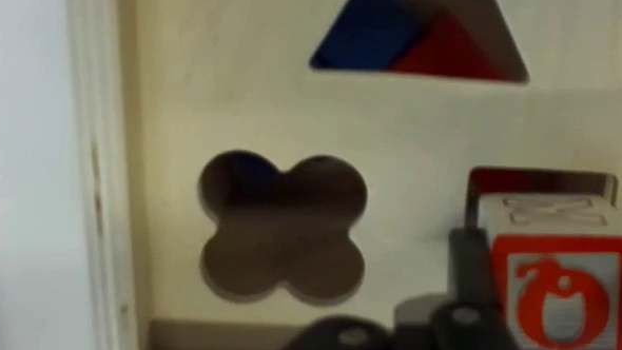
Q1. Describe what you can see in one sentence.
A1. A red-and-white block is beside my dark gripper at a square hole in a pale panel that also has a four-lobed hole and an angular hole with blue and red showing through it.

Q2. Can you tell how far the red-and-white cube at pixel (565, 308) is from the camera?
A2. 15.1 cm

Q3. For this image, determine the depth of pixel (582, 336).
A3. 15.1 cm

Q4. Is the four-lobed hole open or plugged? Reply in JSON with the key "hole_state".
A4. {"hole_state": "open"}

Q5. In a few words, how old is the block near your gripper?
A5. Can't tell from the photo.

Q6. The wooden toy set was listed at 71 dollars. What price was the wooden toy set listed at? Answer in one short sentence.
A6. It was listed at 71 dollars.

Q7. Pixel (295, 131) — depth?
A7. 17.5 cm

